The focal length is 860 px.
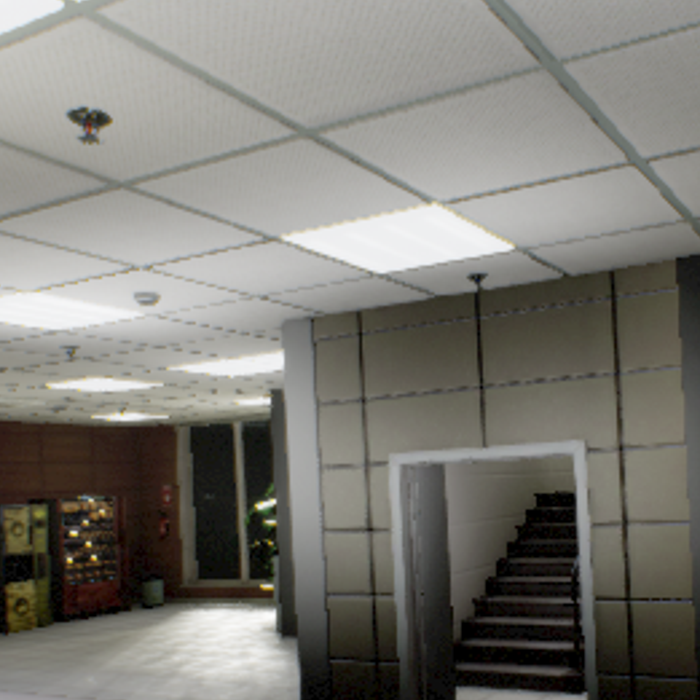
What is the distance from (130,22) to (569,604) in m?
6.90

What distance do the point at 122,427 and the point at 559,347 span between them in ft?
40.6

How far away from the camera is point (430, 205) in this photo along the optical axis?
4.37 m

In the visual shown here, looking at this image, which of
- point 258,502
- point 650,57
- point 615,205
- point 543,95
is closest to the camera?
point 650,57

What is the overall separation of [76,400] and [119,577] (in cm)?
426

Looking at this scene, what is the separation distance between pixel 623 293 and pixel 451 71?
9.76 ft

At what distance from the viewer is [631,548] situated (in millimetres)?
5275

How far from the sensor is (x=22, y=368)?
30.5 ft

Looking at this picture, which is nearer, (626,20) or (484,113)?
(626,20)

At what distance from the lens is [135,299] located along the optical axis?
19.9 ft

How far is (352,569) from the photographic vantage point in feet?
21.4

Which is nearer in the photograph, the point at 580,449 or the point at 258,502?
the point at 580,449

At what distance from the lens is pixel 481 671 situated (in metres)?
7.55

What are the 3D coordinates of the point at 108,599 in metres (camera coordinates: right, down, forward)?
(-3.96, 4.27, 14.84)

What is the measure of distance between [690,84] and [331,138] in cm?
136

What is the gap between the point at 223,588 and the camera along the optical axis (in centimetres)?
1543

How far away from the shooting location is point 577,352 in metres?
5.66

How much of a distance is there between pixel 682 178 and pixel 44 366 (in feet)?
22.8

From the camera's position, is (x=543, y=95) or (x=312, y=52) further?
(x=543, y=95)

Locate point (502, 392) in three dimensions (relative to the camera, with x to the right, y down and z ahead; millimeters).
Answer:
(1096, 315, 5952)

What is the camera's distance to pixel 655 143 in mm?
3548

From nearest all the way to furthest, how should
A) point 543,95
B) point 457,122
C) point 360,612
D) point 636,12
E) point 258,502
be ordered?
1. point 636,12
2. point 543,95
3. point 457,122
4. point 360,612
5. point 258,502

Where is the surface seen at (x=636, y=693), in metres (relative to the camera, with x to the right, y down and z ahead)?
(1.87, 2.24, 5.13)
